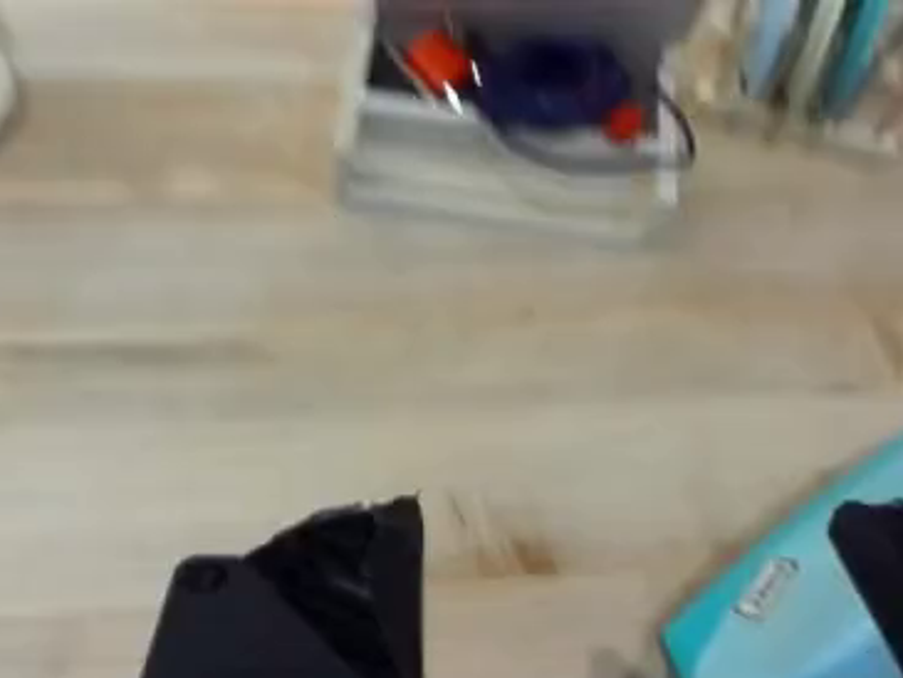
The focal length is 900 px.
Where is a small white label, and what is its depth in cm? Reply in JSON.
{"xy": [783, 567], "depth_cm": 39.2}
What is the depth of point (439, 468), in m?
0.443
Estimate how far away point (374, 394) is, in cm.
45.7
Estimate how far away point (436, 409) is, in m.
0.457
